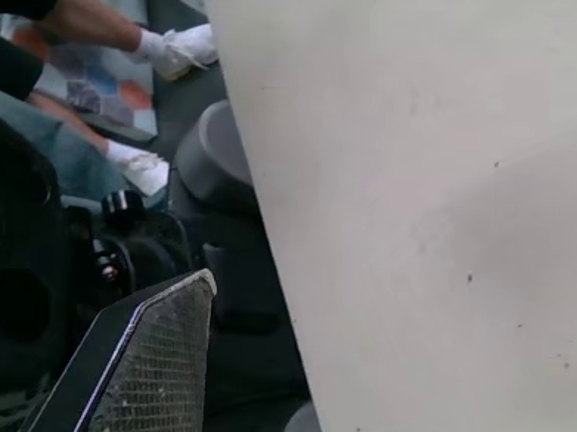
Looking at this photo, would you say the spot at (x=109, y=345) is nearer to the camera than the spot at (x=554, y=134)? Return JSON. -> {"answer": true}
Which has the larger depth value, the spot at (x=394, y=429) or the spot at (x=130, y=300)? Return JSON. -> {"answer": "spot at (x=394, y=429)"}
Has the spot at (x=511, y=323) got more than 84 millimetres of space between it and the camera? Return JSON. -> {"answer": true}
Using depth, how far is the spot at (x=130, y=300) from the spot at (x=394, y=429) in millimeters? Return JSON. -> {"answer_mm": 104}
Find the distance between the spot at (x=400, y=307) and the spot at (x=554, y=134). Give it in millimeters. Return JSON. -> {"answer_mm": 66}
